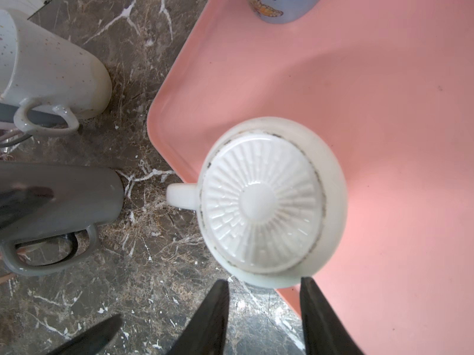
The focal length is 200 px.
Operator: Which direction should a lid resting on the white mug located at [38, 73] be shifted in the image to cover the white handle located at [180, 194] instead, right or left?
Robot: Right
Operator: Starting from the middle of the photo, should the arm slide right or left to touch the white mug?
Robot: Left
Operator: Relative to the white handle, does the gripper go toward or away from it when sliding slightly left in the camera's view?
Robot: Toward
